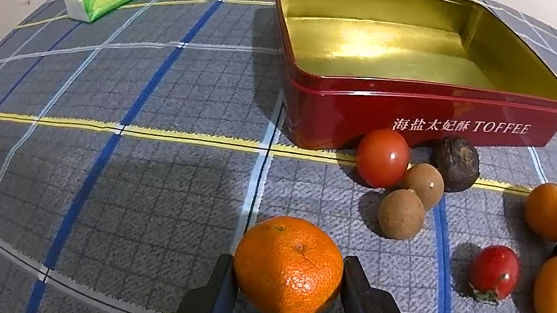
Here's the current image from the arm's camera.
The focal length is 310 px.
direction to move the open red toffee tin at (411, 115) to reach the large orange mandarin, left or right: left
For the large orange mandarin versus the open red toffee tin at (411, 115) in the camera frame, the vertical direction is down.
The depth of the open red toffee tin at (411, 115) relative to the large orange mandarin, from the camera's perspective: farther.
